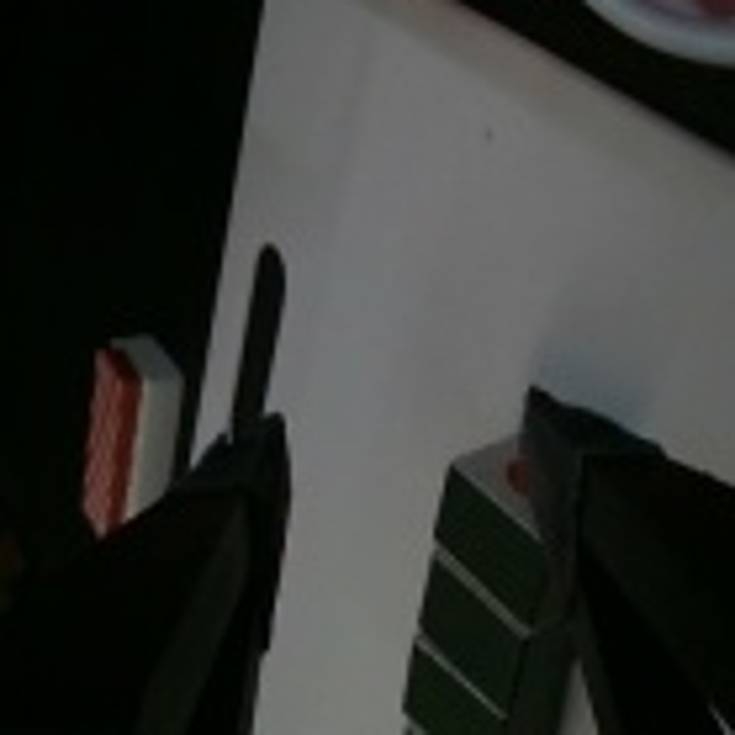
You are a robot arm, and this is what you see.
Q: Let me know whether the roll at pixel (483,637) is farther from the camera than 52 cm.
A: No
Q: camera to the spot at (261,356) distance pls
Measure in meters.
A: The spot at (261,356) sits about 0.333 m away.
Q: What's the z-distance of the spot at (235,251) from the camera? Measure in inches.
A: The spot at (235,251) sits about 13.4 in away.
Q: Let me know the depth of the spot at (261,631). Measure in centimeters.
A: That's 12.7 cm.
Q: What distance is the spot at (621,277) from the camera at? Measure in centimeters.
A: I'd say 22.2 cm.
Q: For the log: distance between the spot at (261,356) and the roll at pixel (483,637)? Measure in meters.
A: My estimate is 0.144 m.
